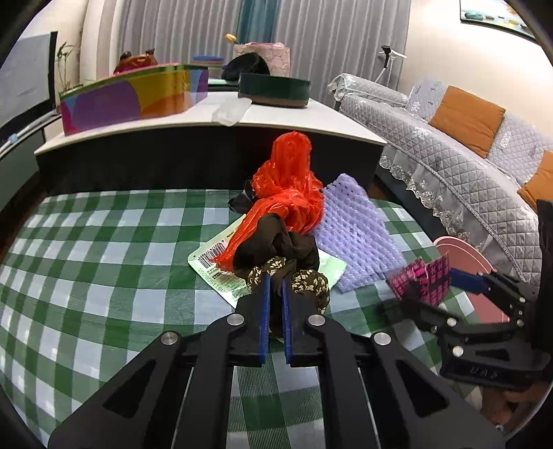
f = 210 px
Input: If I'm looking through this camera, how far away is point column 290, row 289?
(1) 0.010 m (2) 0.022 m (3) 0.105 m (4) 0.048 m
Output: (3) 0.105 m
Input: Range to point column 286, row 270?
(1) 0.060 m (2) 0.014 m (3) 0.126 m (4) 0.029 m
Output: (3) 0.126 m
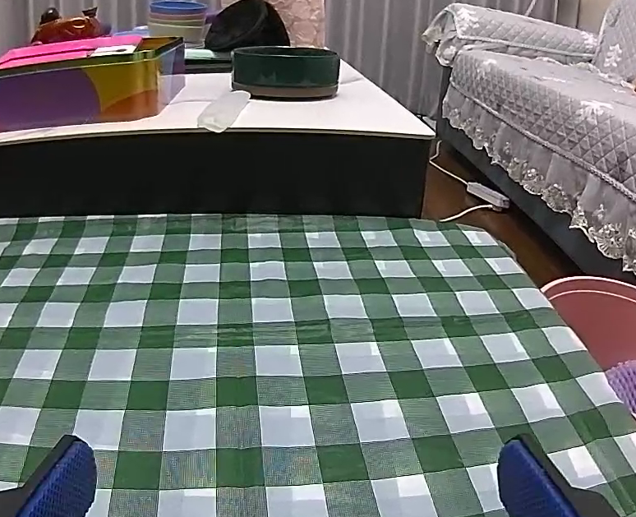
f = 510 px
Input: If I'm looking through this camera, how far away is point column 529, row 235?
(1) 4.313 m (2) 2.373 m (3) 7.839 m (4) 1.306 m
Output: (4) 1.306 m
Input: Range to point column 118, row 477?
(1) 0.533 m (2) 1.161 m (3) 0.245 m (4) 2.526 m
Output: (3) 0.245 m
